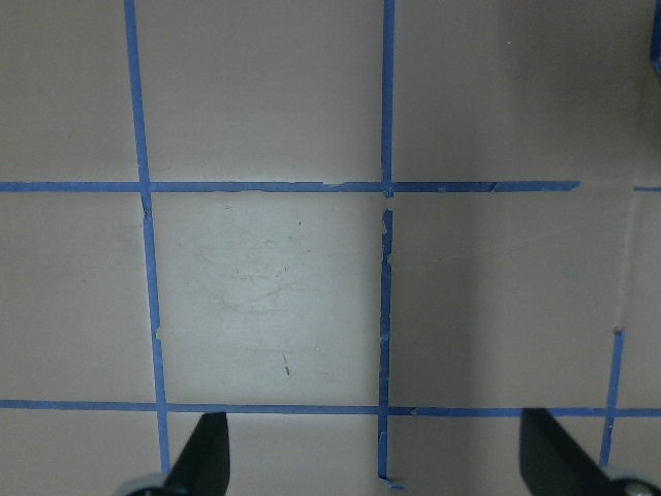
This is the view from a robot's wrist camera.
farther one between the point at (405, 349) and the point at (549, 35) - the point at (405, 349)
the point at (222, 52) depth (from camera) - 44.9 centimeters
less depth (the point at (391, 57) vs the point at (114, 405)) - the point at (391, 57)
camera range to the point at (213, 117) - 46.1 centimeters
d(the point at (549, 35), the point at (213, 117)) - 32.2 centimeters
